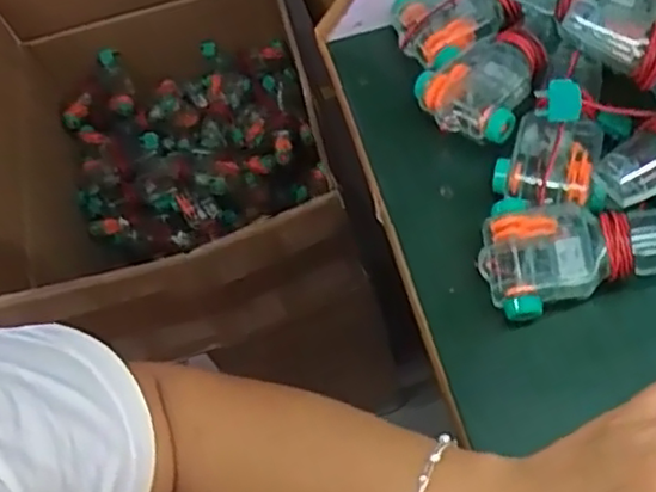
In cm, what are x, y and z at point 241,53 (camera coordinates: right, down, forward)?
(-12.3, -28.7, 113.3)

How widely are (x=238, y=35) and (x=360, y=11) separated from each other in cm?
65.7

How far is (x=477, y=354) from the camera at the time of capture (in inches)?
15.81

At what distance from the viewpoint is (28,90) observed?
1114 mm

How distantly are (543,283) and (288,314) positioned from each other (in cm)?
44.1

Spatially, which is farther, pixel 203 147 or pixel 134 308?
pixel 203 147

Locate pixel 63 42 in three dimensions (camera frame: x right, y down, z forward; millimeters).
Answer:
(-353, -277, 1075)

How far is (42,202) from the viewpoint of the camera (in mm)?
1209

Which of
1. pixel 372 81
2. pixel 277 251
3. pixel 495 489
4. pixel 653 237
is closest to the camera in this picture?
pixel 495 489

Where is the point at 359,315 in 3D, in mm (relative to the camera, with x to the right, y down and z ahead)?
(39, 84, 873)

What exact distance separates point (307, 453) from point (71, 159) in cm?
95.5

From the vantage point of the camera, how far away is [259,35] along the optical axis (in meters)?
1.127

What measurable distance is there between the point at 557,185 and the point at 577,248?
45 mm

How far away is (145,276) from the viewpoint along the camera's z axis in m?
0.659

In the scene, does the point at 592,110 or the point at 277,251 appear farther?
the point at 277,251

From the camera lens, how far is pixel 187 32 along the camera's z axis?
110.6cm

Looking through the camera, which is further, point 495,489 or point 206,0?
point 206,0

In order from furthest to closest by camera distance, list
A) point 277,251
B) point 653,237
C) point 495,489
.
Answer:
point 277,251, point 653,237, point 495,489

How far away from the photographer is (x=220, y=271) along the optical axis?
677mm

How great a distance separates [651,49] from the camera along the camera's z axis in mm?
379

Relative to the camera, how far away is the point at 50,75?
1.107 meters

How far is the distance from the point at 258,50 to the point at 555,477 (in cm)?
97.3

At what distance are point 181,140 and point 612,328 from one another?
0.827 m
